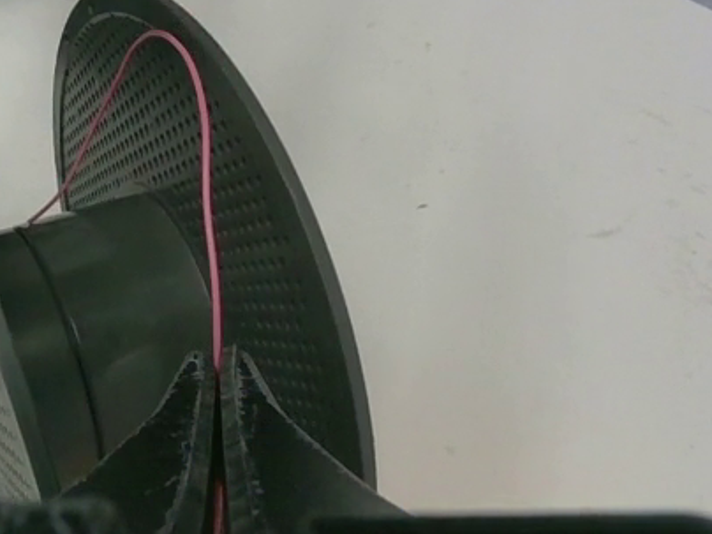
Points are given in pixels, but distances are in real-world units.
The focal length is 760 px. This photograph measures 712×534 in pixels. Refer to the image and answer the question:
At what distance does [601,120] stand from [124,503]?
1.639 feet

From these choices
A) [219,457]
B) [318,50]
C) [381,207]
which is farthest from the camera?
[318,50]

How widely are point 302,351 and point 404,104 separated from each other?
0.994 ft

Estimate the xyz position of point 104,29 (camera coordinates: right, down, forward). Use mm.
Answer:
(-74, -70, 216)

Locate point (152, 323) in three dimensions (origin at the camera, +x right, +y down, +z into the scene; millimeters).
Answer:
(-53, 15, 190)

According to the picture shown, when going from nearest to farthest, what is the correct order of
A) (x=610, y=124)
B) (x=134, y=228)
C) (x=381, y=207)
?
(x=134, y=228) < (x=381, y=207) < (x=610, y=124)

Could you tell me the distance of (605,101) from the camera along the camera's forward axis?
53.7cm

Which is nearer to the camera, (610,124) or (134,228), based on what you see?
(134,228)

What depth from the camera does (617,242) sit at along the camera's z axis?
18.88 inches

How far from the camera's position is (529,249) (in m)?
0.45

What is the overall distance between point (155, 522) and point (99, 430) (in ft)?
0.40

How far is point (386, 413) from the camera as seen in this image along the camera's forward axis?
36.4cm

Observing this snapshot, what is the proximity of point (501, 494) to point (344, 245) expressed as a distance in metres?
0.14

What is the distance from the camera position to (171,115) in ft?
0.66

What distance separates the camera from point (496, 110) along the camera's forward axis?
0.49m

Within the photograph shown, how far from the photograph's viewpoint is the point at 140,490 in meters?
0.08

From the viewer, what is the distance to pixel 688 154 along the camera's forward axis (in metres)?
0.55

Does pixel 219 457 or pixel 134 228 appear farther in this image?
pixel 134 228

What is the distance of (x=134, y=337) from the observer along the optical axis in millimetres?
187

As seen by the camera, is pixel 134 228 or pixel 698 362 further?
pixel 698 362

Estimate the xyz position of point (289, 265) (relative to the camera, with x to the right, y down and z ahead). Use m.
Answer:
(-0.016, 0.000, 0.183)

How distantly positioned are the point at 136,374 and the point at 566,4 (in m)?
0.48

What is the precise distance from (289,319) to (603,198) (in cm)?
35.1
